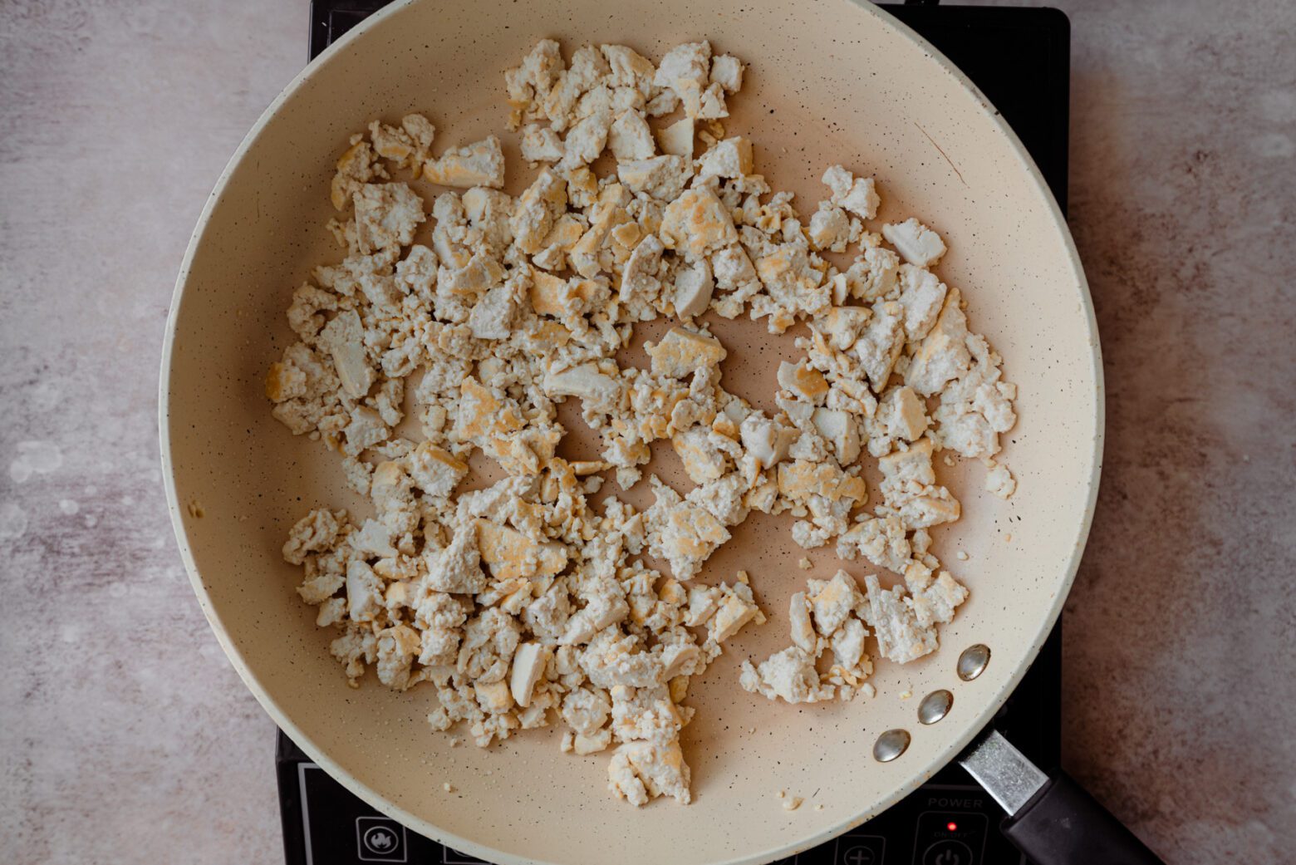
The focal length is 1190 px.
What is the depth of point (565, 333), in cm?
37.6
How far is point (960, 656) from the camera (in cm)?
37.3
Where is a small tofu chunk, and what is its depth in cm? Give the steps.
Position in the image: (941, 351)
Endpoints: (923, 395), (958, 289)
Apparent size = sqrt((958 - 923)**2 + (395 - 289)**2) = 112 px
True size ~ 3.5 cm
Depth = focal length * true size / apparent size = 1190 * 3.5 / 112 = 37.2 cm
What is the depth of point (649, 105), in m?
0.381
